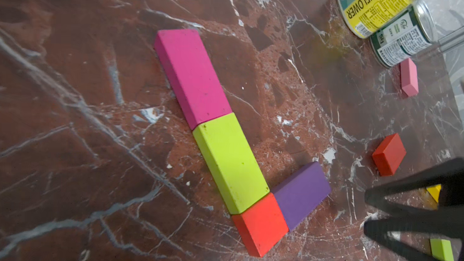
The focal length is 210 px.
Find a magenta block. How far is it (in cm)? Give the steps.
Location: (179, 48)
Endpoints: (171, 30), (211, 119)
Apparent size = sqrt((211 - 171)^2 + (119 - 30)^2) = 98 px
True size: about 6.0 cm
Distance = focal length * true size / apparent size = 210 * 6.0 / 98 = 12.9 cm
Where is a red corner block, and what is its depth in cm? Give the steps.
Location: (260, 223)
Endpoints: (241, 237), (282, 216)
Apparent size = sqrt((282 - 241)^2 + (237 - 216)^2) = 46 px
True size: about 3.3 cm
Distance = focal length * true size / apparent size = 210 * 3.3 / 46 = 15.1 cm
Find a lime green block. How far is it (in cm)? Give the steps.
Location: (219, 135)
Endpoints: (211, 120), (251, 205)
Apparent size = sqrt((251 - 211)^2 + (205 - 120)^2) = 94 px
True size: about 5.9 cm
Distance = focal length * true size / apparent size = 210 * 5.9 / 94 = 13.2 cm
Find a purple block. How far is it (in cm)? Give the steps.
Location: (299, 194)
Endpoints: (289, 177), (313, 209)
Apparent size = sqrt((313 - 289)^2 + (209 - 177)^2) = 40 px
True size: about 3.2 cm
Distance = focal length * true size / apparent size = 210 * 3.2 / 40 = 16.8 cm
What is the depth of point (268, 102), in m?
0.188
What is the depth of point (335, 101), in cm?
24.6
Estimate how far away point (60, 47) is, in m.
0.113
